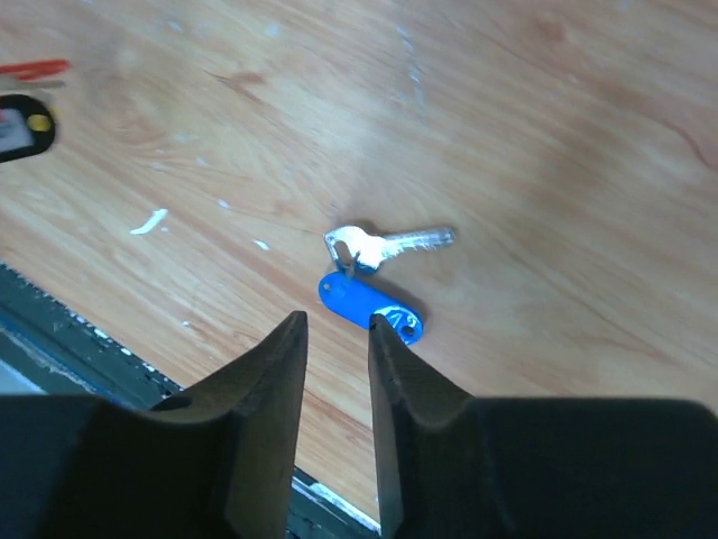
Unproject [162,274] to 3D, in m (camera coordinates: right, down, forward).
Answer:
(-0.109, 0.004, 0.245)

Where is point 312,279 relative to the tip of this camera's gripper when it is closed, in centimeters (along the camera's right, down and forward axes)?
(-1.3, -1.4, 5.3)

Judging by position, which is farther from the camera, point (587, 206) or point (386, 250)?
point (386, 250)

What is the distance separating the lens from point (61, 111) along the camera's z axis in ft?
0.726

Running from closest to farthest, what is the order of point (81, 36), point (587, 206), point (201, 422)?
point (201, 422)
point (587, 206)
point (81, 36)

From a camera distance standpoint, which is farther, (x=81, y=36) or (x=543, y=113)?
(x=81, y=36)

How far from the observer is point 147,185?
219 mm

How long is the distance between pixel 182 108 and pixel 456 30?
121mm

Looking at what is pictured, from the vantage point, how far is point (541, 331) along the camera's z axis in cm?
16.7

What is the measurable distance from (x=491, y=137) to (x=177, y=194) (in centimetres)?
14.9

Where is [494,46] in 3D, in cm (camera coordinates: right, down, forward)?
(4.3, -6.8, 13.3)

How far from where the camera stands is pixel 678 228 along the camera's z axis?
0.134 meters

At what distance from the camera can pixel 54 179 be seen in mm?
247

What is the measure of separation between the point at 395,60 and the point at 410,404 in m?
0.118

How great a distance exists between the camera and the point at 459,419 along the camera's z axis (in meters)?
0.040

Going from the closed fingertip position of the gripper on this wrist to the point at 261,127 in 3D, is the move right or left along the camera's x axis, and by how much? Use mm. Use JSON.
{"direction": "left", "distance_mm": 32}

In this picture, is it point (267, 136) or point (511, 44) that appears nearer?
point (511, 44)

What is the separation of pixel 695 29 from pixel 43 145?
0.225 m

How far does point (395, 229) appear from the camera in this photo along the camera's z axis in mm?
174

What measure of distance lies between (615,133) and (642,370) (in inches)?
3.41

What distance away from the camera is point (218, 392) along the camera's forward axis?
0.080m

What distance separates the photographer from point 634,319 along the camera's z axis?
0.151 metres

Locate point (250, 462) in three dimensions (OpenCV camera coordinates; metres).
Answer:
(-0.019, 0.035, 0.077)

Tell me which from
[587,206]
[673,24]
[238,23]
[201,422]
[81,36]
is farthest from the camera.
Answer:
[81,36]

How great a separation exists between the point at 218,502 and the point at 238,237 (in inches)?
6.21

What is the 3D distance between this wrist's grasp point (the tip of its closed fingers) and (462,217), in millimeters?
60

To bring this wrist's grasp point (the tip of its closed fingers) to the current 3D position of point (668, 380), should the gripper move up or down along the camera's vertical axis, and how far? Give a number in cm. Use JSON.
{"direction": "down", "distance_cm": 2.1}
